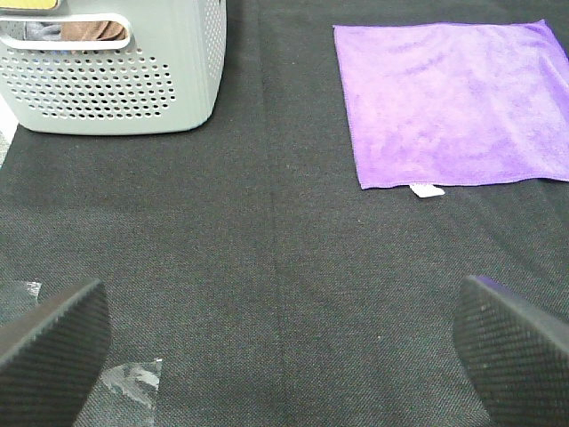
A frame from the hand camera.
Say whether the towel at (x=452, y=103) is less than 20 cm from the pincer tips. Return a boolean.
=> false
